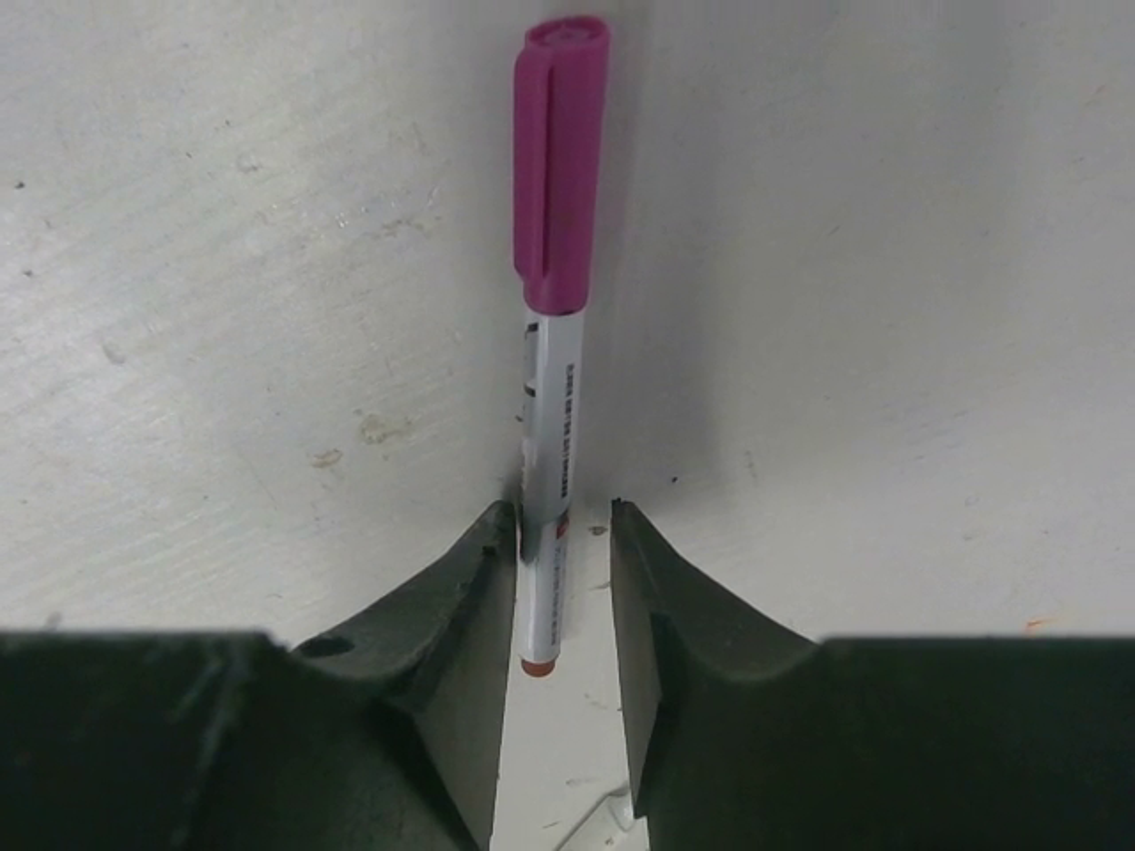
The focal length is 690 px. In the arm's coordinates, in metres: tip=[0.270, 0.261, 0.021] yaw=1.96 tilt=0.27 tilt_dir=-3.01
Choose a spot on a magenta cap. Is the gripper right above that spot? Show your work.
Magenta cap: at (561, 62)
Spot straight below the gripper: (563, 512)
Gap right in the image: about -0.001 m
Gap up in the image: about 0.088 m
Image right, in the arm's axes = (cos(yaw), sin(yaw)) = (cos(1.96), sin(1.96)) = (-0.379, 0.925)
Image up, in the arm's axes = (-sin(yaw), cos(yaw)) = (-0.925, -0.379)
Move = gap right * image right + gap up * image up = -0.001 * (-0.379, 0.925) + 0.088 * (-0.925, -0.379) = (-0.081, -0.034) m
Target = tip + move = (0.270, 0.261) + (-0.081, -0.034) = (0.189, 0.227) m
Distance to move = sqrt((-0.081)^2 + (-0.034)^2) = 0.088 m
Lined up (within 0.02 m)? 0.088 >= 0.02, so no
